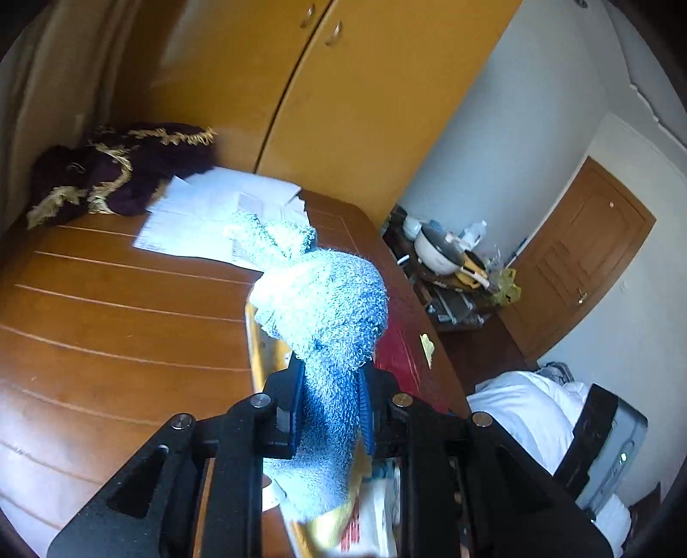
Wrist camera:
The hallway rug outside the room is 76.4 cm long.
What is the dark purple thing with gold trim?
It is a bunched-up piece of fabric with gold decoration.
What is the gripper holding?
A light blue towel
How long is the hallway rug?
76.4 cm
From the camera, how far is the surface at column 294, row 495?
9.4 cm
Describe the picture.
A black two-fingered gripper holds a bunched light blue cloth over a brown wooden surface with papers and dark fabric on it, in a room with wooden cabinets, a brown door and some clutter.
